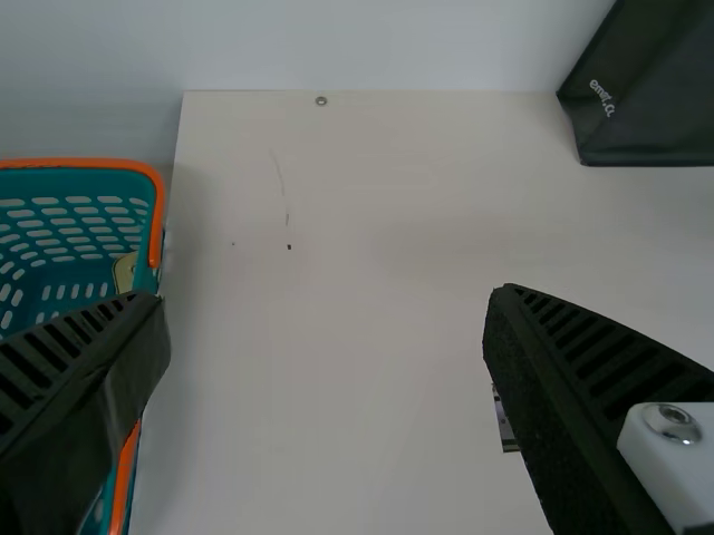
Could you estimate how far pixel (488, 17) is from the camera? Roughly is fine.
0.49 m
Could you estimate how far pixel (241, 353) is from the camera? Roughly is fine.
0.40 m
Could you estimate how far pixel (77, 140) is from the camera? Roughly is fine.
0.59 m
